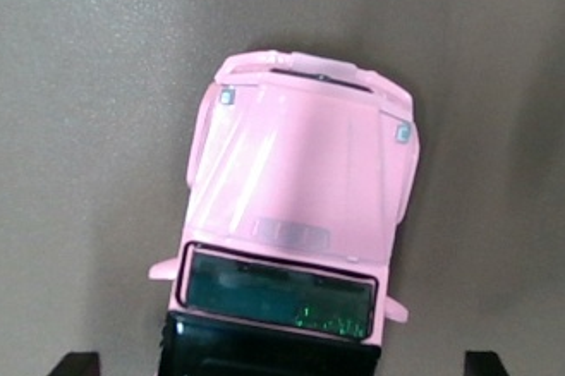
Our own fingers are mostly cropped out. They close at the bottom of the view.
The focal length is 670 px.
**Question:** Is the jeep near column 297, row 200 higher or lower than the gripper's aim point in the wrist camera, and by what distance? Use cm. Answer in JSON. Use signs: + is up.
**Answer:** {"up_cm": 4.6}

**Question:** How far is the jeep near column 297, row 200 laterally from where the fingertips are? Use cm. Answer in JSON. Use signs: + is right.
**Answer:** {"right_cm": 0.5}

